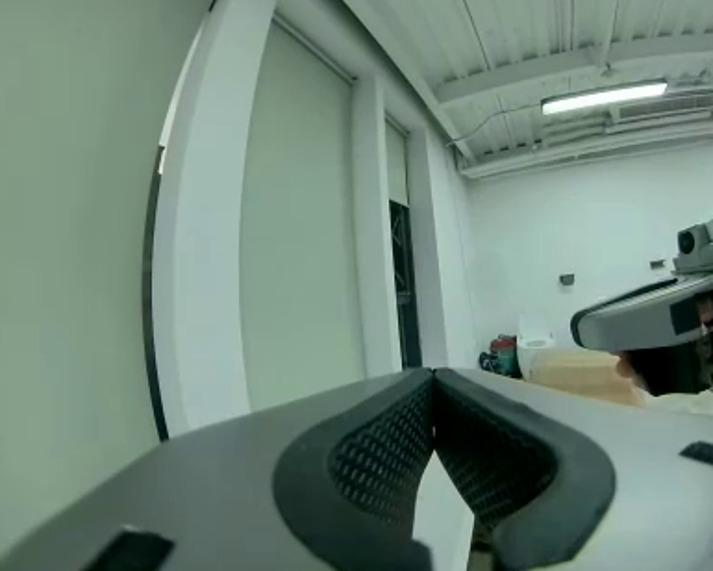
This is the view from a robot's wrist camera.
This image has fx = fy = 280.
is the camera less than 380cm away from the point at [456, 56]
Yep
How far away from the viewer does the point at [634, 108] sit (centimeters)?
About 159.8cm
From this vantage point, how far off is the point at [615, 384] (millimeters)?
About 963mm
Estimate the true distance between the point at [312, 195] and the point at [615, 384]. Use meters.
About 1.740m
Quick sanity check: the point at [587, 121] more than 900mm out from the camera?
Yep
